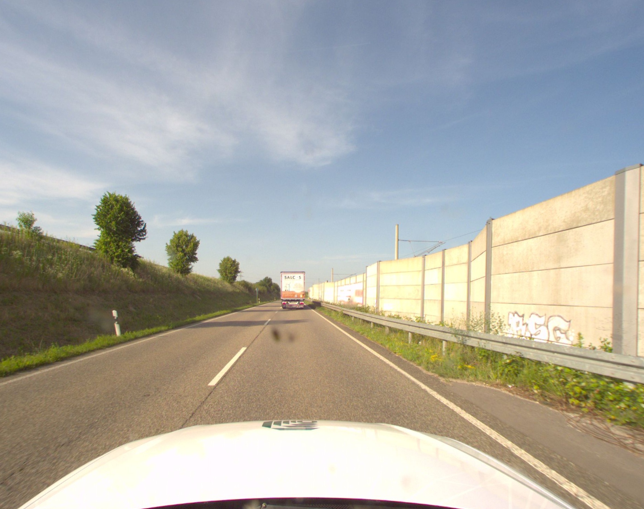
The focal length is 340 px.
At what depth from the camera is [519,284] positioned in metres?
11.6

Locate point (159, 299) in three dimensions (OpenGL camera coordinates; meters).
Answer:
(-12.06, -3.22, -23.32)

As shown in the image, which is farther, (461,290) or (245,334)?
(461,290)

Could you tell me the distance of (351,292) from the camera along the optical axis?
52.3 meters

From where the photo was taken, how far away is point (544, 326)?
10351 mm

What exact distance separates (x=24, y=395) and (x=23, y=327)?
792 cm

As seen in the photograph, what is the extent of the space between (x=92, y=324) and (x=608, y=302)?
1724 centimetres

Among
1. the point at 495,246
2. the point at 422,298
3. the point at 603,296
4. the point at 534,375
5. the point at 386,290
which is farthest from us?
the point at 386,290

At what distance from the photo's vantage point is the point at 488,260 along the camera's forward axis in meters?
13.4

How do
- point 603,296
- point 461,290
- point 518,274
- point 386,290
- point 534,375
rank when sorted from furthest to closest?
point 386,290, point 461,290, point 518,274, point 603,296, point 534,375

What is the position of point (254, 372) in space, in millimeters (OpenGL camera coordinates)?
(-1365, -2302, -6341)

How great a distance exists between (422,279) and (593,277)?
48.6ft

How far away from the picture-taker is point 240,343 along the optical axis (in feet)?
33.2

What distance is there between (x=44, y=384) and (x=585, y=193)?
1249cm

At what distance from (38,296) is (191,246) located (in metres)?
27.9

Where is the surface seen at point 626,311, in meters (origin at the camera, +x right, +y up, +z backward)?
(6.52, -1.28, -8.02)

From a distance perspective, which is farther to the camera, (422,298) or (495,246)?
(422,298)

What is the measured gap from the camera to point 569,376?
194 inches

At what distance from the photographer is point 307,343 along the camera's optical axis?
10.4 m

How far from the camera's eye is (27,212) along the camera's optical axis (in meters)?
18.2

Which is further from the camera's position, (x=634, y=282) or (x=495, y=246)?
(x=495, y=246)

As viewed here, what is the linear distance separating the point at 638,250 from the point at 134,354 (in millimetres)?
11594

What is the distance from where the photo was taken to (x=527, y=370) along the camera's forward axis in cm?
592
